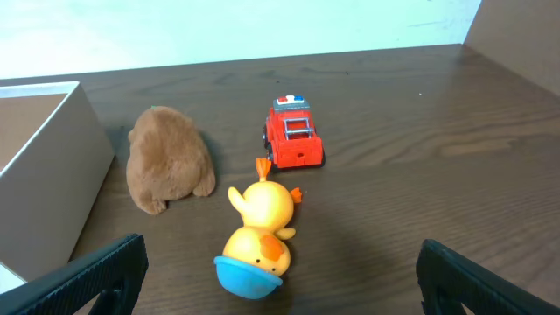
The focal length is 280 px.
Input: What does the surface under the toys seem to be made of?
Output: Dark brown wood
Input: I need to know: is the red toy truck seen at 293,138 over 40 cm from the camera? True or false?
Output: false
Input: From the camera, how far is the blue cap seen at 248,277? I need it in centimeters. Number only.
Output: 20.2
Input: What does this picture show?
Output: A brown fuzzy toy, a red toy vehicle and a yellow, orange and blue toy sit on a dark table, with a white box at the left.
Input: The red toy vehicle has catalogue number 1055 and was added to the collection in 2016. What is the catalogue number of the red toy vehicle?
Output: Its catalogue number is 1055.
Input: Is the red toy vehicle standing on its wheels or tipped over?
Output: It is standing on its wheels.
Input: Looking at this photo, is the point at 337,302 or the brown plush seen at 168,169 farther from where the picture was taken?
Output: brown plush seen at 168,169
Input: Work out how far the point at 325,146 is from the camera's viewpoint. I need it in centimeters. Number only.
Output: 37.4
